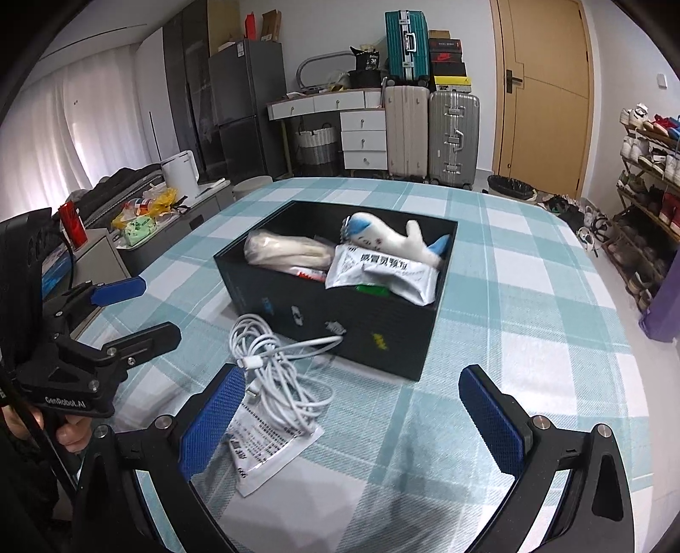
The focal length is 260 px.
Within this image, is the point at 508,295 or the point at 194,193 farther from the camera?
the point at 194,193

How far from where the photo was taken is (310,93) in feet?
5.203

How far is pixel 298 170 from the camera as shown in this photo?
211.8 centimetres

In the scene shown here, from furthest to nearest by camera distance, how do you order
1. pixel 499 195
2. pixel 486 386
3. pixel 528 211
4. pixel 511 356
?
pixel 499 195 > pixel 528 211 > pixel 511 356 > pixel 486 386

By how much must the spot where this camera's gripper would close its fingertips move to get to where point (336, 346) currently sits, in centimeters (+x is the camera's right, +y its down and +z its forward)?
(-1.4, 0.3, 6.5)

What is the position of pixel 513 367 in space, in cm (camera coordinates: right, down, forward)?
(13.1, 5.9, 17.8)

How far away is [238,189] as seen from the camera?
148.1 cm

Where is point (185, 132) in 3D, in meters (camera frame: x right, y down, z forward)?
(-1.860, -1.794, 2.020)

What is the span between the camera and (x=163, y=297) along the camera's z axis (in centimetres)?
27.6

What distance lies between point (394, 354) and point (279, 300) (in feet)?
0.296

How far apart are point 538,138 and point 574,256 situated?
2.130 meters

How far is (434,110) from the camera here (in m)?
1.367

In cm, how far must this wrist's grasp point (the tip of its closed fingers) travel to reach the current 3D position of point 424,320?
4.6

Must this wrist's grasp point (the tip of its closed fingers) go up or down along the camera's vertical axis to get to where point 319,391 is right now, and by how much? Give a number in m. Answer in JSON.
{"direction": "down", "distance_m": 0.034}

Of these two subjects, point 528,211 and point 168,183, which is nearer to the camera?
point 528,211

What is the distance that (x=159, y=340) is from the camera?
12.3 cm

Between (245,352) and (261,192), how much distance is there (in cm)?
46.1

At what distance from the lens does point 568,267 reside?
27.0 centimetres

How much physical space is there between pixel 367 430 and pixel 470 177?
6.200ft

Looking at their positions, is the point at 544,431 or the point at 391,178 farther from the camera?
the point at 391,178

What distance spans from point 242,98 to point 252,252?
2372 mm

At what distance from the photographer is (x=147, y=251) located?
699 mm

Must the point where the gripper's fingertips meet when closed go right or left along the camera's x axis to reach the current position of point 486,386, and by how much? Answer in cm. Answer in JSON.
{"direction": "right", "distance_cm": 5.1}

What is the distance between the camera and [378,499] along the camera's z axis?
119 mm

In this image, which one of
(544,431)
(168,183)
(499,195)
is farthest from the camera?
(499,195)

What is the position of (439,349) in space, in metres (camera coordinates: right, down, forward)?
(0.070, 0.044, 0.201)

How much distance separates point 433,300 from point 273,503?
0.162m
